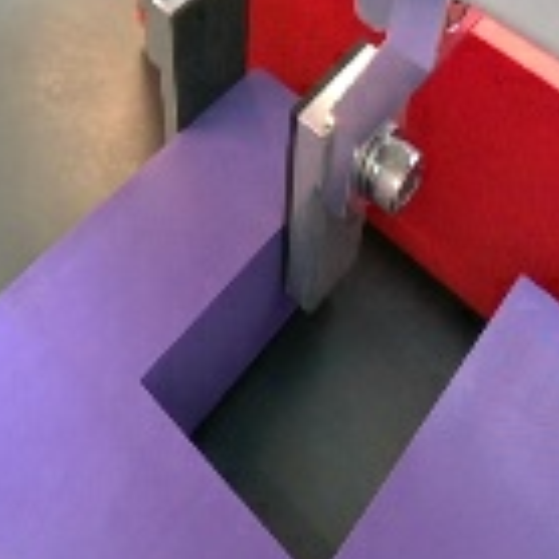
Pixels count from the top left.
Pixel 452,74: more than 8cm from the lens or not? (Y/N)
Y

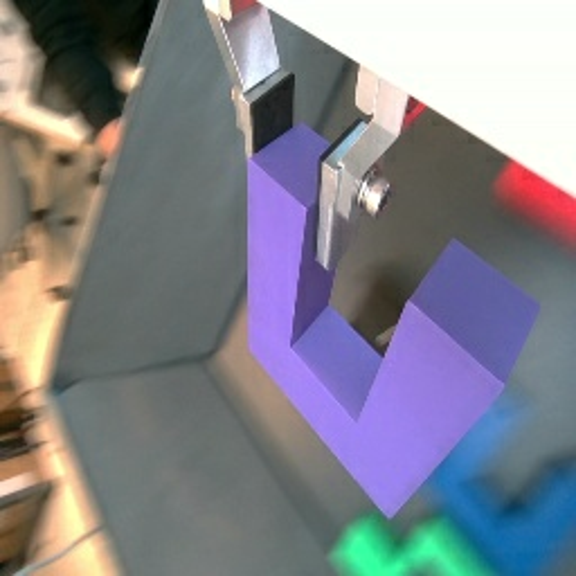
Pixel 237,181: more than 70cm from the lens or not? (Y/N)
N

